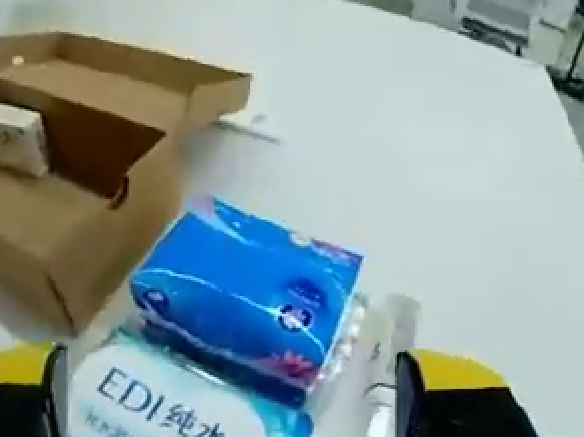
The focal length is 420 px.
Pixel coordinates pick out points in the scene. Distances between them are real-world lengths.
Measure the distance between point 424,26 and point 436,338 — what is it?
2.586 feet

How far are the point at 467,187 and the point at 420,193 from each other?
0.07 m

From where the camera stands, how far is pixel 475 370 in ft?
0.30

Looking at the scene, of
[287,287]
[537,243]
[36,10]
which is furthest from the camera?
[36,10]

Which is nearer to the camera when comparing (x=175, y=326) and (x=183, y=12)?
(x=175, y=326)

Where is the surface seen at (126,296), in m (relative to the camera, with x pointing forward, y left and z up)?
(0.313, 0.129, -0.065)

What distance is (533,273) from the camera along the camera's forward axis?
0.39 m

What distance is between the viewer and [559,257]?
409 mm

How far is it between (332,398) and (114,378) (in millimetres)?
152

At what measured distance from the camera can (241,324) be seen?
0.25m

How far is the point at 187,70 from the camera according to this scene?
0.45 metres

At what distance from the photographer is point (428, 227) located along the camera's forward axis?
0.42 metres

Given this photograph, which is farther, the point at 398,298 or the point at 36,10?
the point at 36,10

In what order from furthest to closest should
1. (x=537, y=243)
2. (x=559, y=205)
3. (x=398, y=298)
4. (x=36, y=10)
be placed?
(x=36, y=10) → (x=559, y=205) → (x=537, y=243) → (x=398, y=298)

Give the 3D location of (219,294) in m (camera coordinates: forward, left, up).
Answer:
(0.256, 0.044, -0.048)

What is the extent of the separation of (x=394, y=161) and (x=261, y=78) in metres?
0.24

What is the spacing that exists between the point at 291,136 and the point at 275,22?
0.39 m

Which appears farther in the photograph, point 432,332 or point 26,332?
point 432,332

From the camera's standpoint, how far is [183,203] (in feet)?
1.28

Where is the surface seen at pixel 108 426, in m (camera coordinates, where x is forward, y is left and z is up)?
(0.189, 0.091, -0.115)

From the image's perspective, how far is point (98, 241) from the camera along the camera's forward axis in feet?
0.87

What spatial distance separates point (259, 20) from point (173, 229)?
0.62 m

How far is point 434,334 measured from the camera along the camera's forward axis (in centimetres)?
32.9
